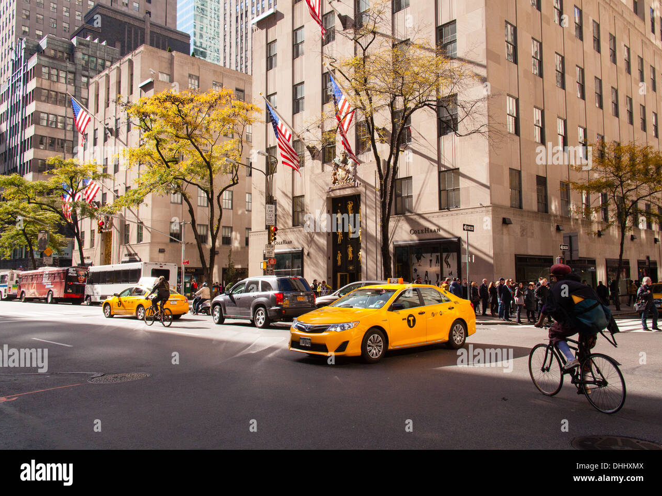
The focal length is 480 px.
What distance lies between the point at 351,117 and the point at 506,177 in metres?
8.83

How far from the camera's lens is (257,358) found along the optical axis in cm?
1023

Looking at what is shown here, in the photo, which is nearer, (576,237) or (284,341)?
(284,341)

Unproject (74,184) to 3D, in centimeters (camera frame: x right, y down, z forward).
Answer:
(-2524, -626, 4732)

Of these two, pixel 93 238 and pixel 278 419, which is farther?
pixel 93 238

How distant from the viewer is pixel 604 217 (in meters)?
33.0

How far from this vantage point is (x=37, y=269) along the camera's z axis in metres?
47.8

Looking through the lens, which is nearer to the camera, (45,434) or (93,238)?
(45,434)

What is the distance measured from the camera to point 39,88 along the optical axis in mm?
73889

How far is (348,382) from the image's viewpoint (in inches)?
308

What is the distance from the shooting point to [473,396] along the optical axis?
6766 millimetres

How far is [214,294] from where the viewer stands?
34326 mm

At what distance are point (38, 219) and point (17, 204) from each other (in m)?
2.27

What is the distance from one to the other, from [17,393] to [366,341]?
19.3 feet

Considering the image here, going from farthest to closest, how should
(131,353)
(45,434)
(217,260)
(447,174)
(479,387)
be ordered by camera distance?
(217,260) > (447,174) > (131,353) > (479,387) > (45,434)

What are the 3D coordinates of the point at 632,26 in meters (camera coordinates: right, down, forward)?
(24.27, -17.89, 38.68)

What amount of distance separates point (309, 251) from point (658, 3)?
41.0 m

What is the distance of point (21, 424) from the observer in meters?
5.60

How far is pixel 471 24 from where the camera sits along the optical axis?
25.0m

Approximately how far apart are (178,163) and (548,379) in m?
30.5

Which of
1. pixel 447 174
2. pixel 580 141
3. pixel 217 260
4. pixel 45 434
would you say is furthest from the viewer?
pixel 217 260

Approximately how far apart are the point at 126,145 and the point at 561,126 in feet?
141

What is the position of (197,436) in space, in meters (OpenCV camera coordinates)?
(-1.41, 1.99, 5.08)
